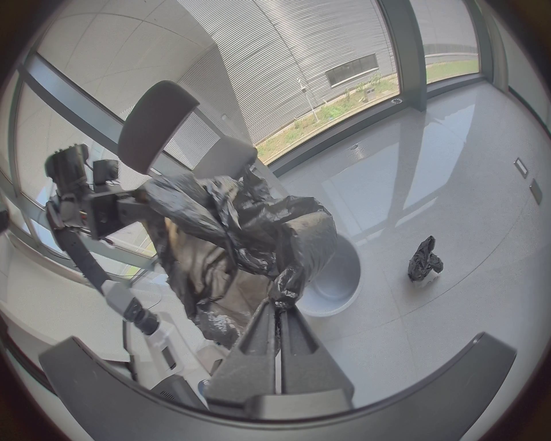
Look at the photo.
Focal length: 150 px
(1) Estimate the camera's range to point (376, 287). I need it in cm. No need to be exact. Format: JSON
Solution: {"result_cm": 44}
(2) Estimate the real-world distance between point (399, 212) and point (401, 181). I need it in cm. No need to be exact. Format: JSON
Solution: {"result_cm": 15}
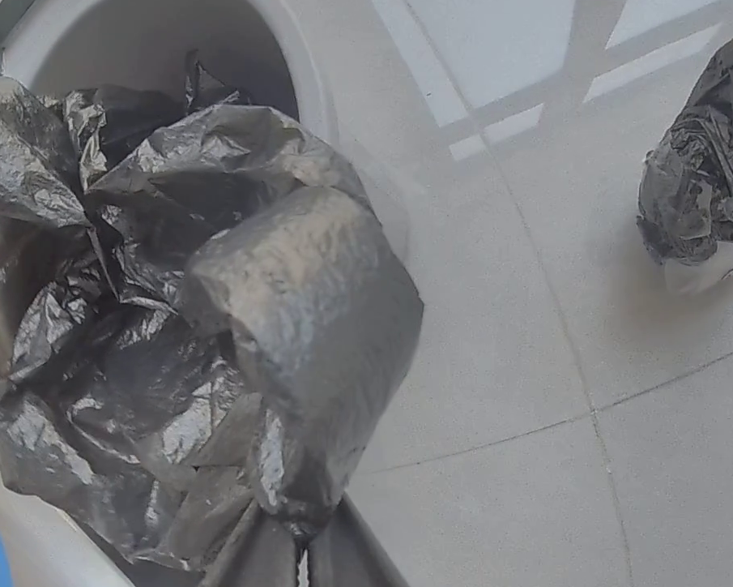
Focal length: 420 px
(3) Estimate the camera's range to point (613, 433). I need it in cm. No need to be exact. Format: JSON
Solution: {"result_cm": 32}
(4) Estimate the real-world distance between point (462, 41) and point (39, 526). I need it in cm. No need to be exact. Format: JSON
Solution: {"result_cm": 50}
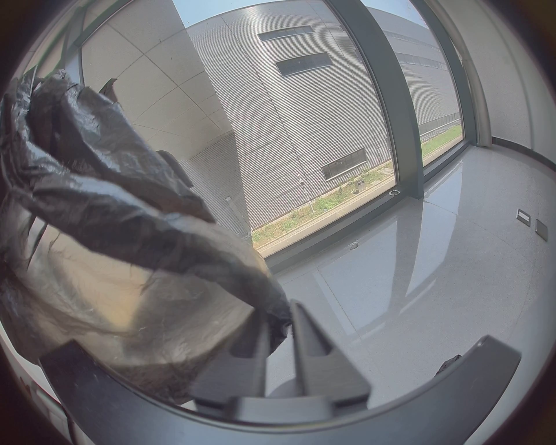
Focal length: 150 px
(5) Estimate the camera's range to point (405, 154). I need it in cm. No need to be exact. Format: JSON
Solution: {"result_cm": 66}
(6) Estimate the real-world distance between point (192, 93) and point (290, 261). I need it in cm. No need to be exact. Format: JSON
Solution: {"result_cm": 97}
